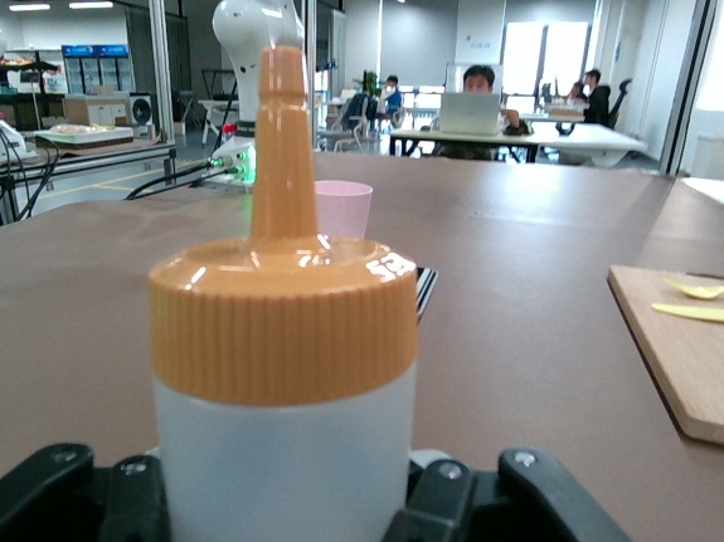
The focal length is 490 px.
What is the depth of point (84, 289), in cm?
54.5
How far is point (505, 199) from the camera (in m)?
1.07
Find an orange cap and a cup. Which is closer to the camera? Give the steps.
Orange cap: at (285, 316), depth ≈ 7.6 cm
Cup: at (341, 200), depth ≈ 48.8 cm
Depths: 7.6 < 48.8
Closer to the camera: orange cap
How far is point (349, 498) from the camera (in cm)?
8.3
